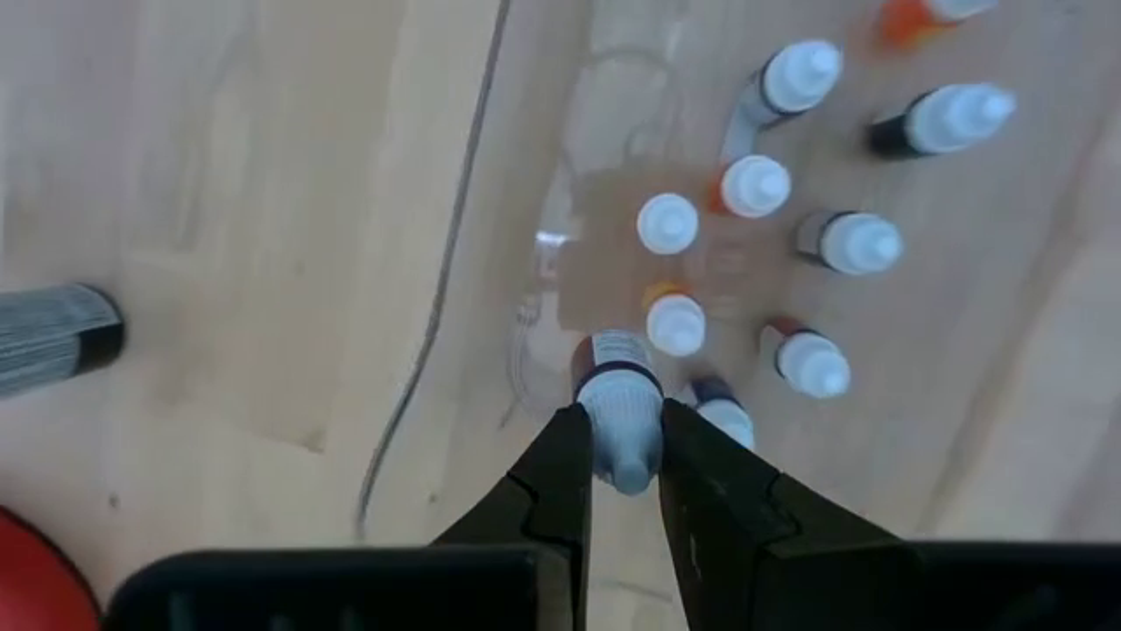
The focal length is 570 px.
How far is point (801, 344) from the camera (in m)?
0.170
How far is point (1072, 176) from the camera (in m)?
0.183
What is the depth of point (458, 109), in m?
0.195
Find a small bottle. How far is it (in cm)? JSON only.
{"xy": [958, 113], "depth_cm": 14.1}
